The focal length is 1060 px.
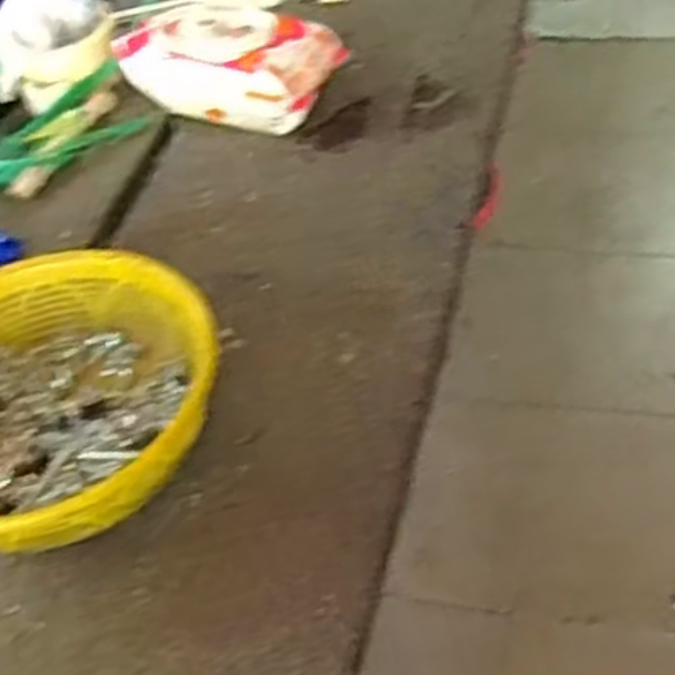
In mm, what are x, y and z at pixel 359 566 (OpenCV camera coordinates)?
(12, 120, 565)

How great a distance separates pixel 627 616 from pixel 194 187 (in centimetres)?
121.6

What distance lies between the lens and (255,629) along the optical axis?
1.806ft

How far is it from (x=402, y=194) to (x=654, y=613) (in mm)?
1194

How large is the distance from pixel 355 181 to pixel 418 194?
5.4 cm

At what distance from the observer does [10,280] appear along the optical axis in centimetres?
66.5

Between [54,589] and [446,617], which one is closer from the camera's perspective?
[54,589]

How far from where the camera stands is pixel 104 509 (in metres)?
0.57

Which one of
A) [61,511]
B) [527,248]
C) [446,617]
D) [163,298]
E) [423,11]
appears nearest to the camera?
[61,511]

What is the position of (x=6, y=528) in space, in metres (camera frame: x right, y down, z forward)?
(-0.165, 0.095, 0.548)

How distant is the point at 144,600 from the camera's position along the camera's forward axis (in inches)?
22.62

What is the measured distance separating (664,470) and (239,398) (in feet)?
4.34

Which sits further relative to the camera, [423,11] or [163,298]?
[423,11]

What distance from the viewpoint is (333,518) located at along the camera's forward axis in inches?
23.15

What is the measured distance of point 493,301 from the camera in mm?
2302

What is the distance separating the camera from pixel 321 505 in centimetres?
59.6

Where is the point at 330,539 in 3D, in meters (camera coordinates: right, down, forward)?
(-0.003, 0.108, 0.578)

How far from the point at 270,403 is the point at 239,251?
14.5 centimetres

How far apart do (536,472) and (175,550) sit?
126.3 centimetres

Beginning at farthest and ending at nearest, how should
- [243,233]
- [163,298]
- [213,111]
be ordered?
[213,111] → [243,233] → [163,298]

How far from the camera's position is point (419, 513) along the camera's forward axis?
1.71m

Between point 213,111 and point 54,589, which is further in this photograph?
point 213,111

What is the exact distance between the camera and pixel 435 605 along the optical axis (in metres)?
1.67
